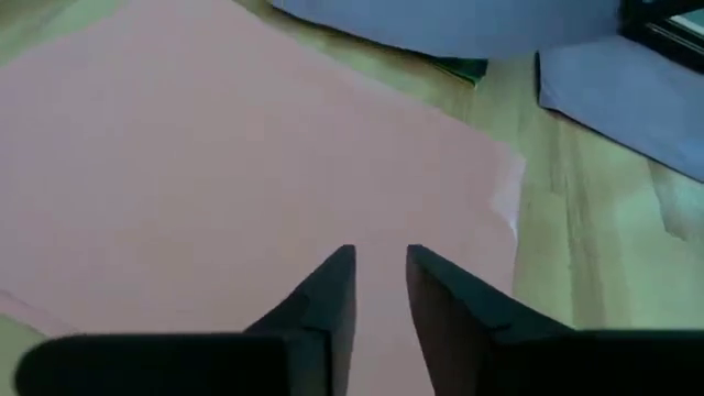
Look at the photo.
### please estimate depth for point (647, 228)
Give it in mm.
approx. 276 millimetres

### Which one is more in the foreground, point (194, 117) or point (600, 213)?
point (194, 117)

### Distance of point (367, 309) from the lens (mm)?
approx. 180 millimetres

